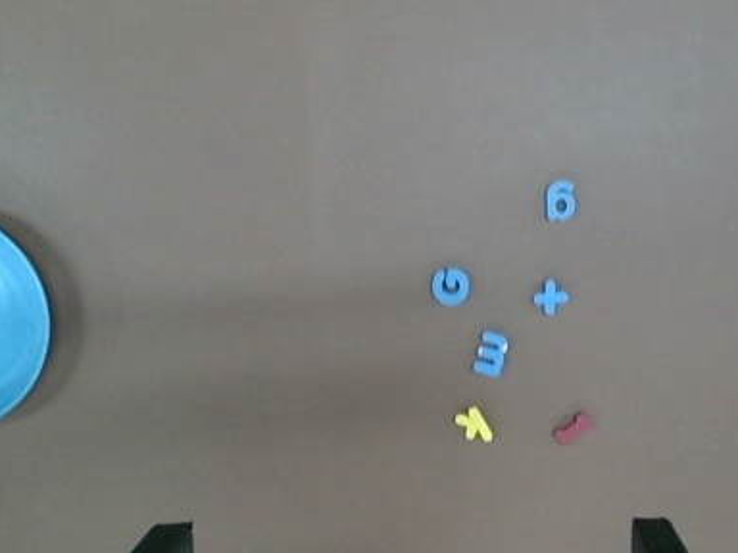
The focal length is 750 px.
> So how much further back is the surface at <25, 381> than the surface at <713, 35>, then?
approximately 96 mm
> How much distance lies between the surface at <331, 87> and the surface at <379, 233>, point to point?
approximately 131 mm
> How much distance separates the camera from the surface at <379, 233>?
approximately 651 mm
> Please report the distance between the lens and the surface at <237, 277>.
approximately 672 mm
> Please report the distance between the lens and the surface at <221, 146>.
approximately 659 mm
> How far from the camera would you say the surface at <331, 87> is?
approximately 640 mm
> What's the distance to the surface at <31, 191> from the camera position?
approximately 687 mm
